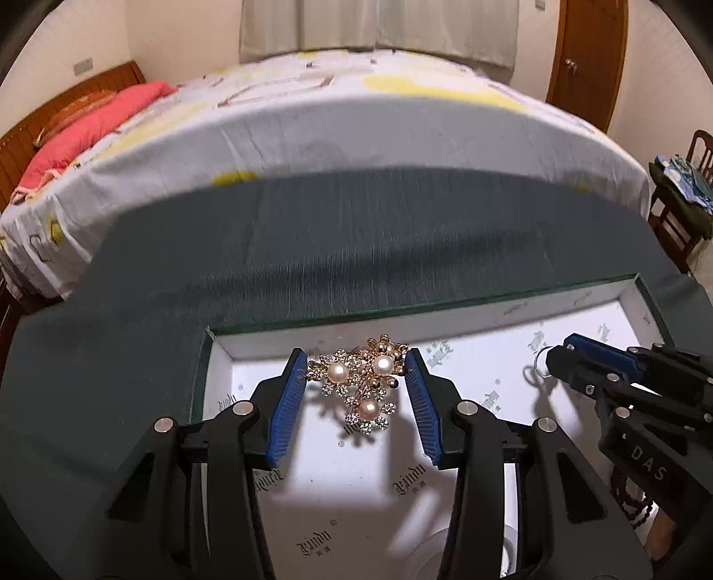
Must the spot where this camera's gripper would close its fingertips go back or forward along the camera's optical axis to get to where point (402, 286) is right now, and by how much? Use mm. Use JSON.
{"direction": "forward", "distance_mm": 72}

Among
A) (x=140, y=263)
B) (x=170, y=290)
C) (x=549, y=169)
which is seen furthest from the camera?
(x=549, y=169)

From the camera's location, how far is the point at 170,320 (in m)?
0.171

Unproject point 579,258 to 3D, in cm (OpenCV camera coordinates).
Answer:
(23.8, -3.2, 22.1)

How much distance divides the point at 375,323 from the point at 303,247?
12.4 cm

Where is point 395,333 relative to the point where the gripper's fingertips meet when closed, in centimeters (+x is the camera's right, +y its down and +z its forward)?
(2.2, -1.0, 1.8)

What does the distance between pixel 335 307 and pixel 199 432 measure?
0.131m

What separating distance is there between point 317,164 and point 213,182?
0.507 feet

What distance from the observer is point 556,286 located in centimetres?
14.4

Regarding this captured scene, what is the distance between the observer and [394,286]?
0.663 feet

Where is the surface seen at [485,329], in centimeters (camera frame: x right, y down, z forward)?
(8.1, 2.6, 15.9)

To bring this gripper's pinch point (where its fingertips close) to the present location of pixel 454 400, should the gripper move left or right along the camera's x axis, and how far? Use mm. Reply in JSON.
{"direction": "right", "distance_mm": 32}

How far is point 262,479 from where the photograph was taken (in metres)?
0.111

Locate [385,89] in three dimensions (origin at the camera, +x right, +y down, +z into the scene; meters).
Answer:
(0.040, -0.277, 0.310)

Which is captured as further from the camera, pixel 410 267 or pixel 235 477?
pixel 410 267

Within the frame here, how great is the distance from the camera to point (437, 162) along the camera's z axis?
33.1cm

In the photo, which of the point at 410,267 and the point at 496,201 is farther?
the point at 496,201

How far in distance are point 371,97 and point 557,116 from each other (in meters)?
0.376

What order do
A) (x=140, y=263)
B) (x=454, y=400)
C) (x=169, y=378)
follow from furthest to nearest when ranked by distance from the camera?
(x=140, y=263) > (x=169, y=378) > (x=454, y=400)

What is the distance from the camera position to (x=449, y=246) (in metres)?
0.232

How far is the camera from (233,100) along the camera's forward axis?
379 mm

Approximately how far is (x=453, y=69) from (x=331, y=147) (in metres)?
0.741

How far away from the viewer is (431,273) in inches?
8.31

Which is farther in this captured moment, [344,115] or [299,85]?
[299,85]

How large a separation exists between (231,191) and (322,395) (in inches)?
11.50

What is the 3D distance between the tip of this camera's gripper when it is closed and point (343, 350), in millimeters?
11

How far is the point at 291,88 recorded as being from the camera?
380 mm
